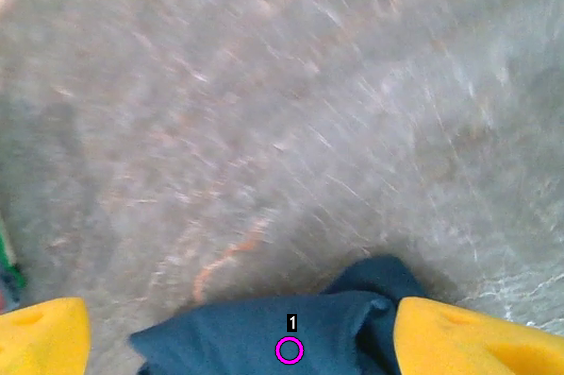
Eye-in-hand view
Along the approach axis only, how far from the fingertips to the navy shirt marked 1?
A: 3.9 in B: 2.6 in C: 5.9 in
B
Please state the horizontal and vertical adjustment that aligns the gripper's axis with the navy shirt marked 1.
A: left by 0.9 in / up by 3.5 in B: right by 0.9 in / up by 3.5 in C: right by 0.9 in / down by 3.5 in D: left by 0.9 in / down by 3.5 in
C
